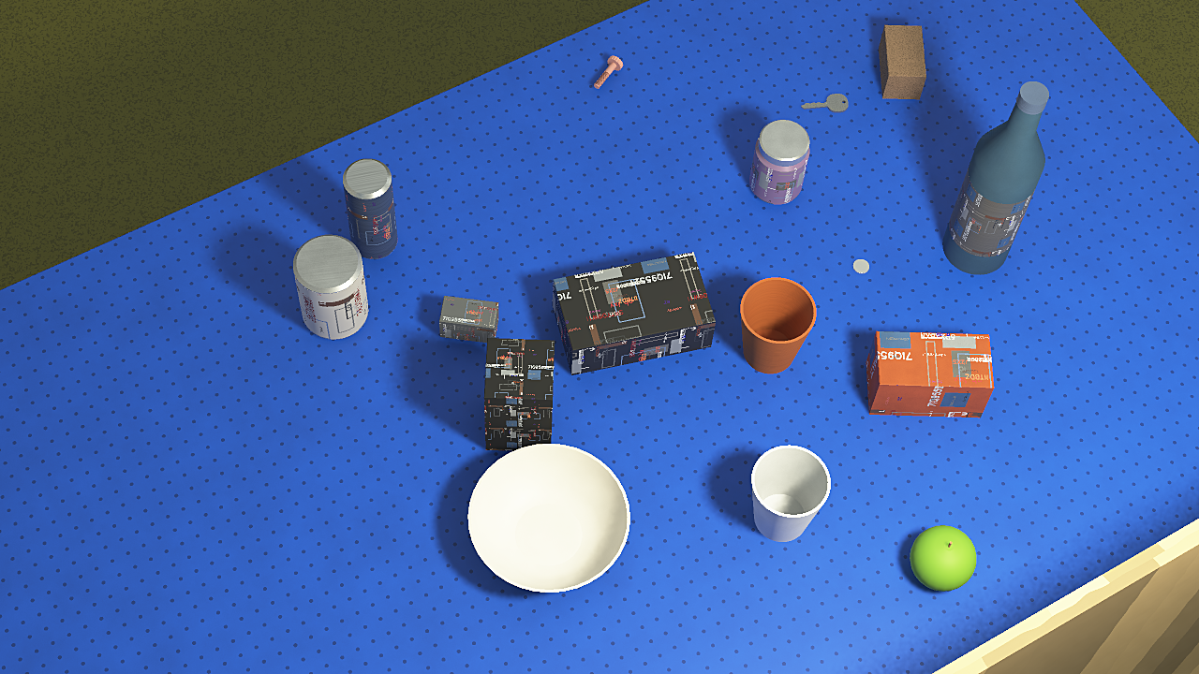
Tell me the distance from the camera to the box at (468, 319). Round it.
The box at (468, 319) sits 2.2 m from the camera.
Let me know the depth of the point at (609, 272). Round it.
The distance between the camera and the point at (609, 272) comes out to 2.2 m.
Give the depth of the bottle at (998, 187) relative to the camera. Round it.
The bottle at (998, 187) is at a depth of 2.1 m.
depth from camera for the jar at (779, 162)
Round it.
The camera sees the jar at (779, 162) at a depth of 2.2 m.
